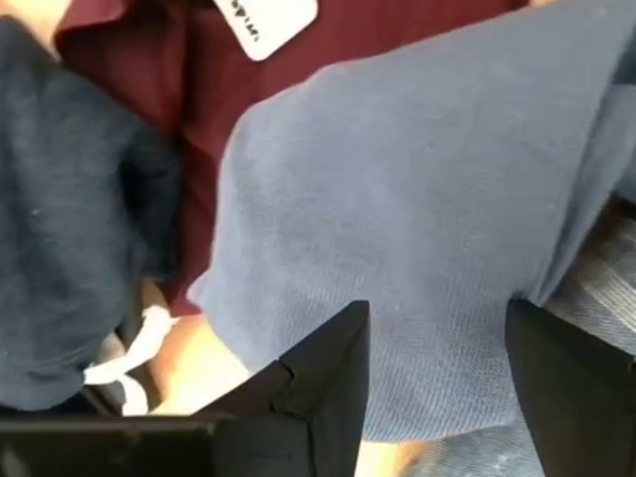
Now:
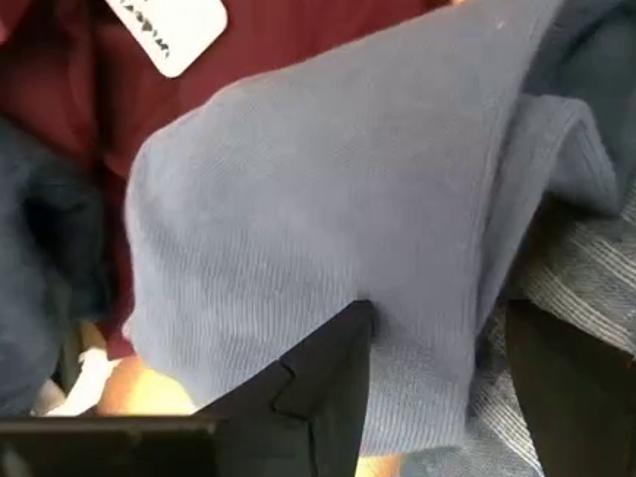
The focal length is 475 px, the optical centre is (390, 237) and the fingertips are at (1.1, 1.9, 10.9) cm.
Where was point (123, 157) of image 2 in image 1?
[202, 131]
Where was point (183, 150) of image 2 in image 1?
[277, 126]
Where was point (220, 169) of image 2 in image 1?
[311, 146]
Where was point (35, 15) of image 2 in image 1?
out of view
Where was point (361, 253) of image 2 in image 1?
[436, 230]
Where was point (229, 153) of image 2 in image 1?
[320, 130]
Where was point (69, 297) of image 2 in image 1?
[144, 255]
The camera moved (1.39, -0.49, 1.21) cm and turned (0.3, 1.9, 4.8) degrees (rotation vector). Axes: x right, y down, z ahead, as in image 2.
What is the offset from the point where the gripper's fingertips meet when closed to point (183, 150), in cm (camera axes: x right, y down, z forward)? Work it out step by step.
Match in image 1: (277, 126)
Lens distortion: small
Without the rotation = (277, 126) rotated by (-0.3, -1.9, -4.8) degrees = (251, 138)
Disparity in x = 251 − 183 = 68 px
Pixels from centre = 251 − 390 = -139 px
Depth = (focal length × move right − pixels from centre × move ahead) ÷ disparity = (475 × 1.39 − (-139) × 1.21) ÷ 68 = (660.25 − (-168.19)) ÷ 68 = 828.44 ÷ 68 = 12.2 cm
Right of the camera = (x − centre x) × depth ÷ focal length = (183 − 390) × 12.2 ÷ 475 = -5.3 cm
Down from the camera = (y − centre y) × depth ÷ focal length = (150 − 237) × 12.2 ÷ 475 = -2.2 cm
From the fingertips = (right, down, depth) − fingertips = (-5.3, -2.2, 12.2) − (1.1, 1.9, 10.9) = (-6.4, -4.1, 1.3) cm
Between the fingers? no
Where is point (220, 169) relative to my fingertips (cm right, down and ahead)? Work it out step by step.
Match in image 1: (311, 146)
Lens distortion: small
Without the rotation = (311, 146) rotated by (-0.3, -1.9, -4.8) degrees = (288, 156)
Disparity in x = 288 − 220 = 68 px
Pixels from centre = 288 − 390 = -102 px
Depth = (focal length × move right − pixels from centre × move ahead) ÷ disparity = (475 × 1.39 − (-102) × 1.21) ÷ 68 = (660.25 − (-123.42)) ÷ 68 = 783.67 ÷ 68 = 11.5 cm
Right of the camera = (x − centre x) × depth ÷ focal length = (220 − 390) × 11.5 ÷ 475 = -4.1 cm
Down from the camera = (y − centre y) × depth ÷ focal length = (169 − 237) × 11.5 ÷ 475 = -1.6 cm
From the fingertips = (right, down, depth) − fingertips = (-4.1, -1.6, 11.5) − (1.1, 1.9, 10.9) = (-5.2, -3.5, 0.6) cm
Between the fingers? no
